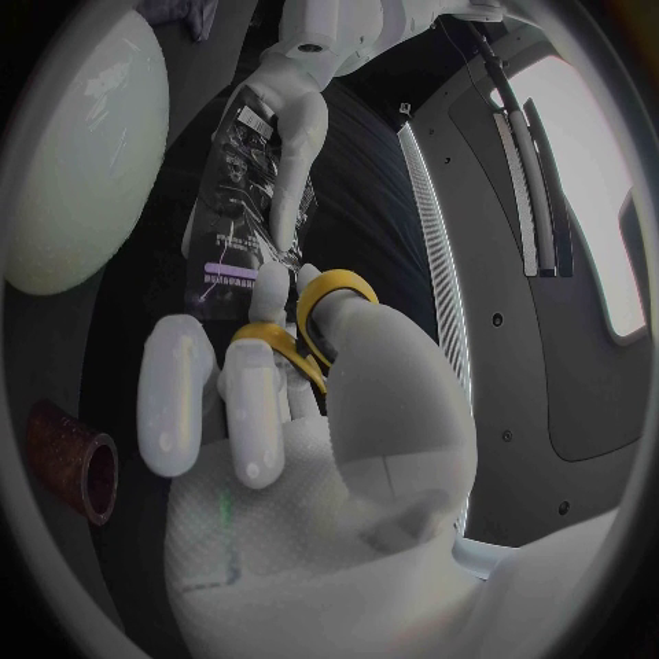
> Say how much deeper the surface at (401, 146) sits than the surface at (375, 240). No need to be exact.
79 centimeters
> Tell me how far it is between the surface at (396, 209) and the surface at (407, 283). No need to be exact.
54 centimeters
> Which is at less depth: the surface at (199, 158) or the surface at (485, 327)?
the surface at (199, 158)
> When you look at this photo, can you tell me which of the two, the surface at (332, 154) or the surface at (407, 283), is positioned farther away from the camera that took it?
the surface at (407, 283)
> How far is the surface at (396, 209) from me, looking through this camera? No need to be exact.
133 centimeters
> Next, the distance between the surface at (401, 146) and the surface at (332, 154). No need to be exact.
163 centimeters
